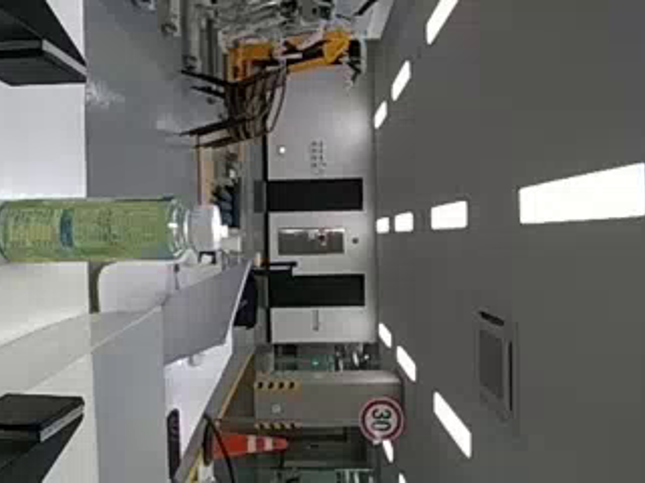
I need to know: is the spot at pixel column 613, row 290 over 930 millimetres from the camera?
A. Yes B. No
A
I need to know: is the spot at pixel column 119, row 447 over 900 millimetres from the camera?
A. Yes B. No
B
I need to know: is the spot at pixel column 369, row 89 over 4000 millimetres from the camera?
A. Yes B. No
A
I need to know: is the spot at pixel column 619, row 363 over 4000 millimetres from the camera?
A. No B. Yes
A
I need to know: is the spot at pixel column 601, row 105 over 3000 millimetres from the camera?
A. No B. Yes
A
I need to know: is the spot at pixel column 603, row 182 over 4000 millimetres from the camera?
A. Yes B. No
B
